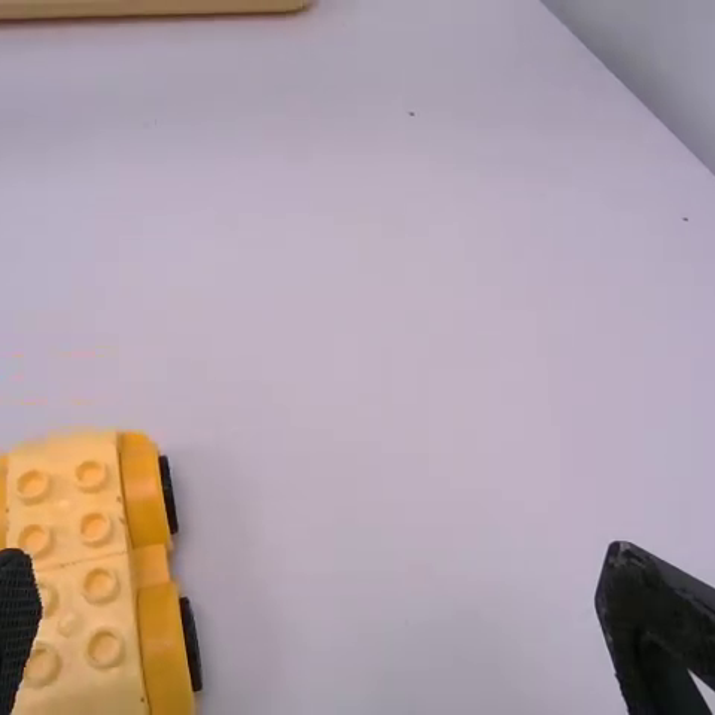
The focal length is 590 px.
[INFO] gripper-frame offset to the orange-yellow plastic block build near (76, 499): 0.069 metres to the left, 0.036 metres down, 0.063 metres forward
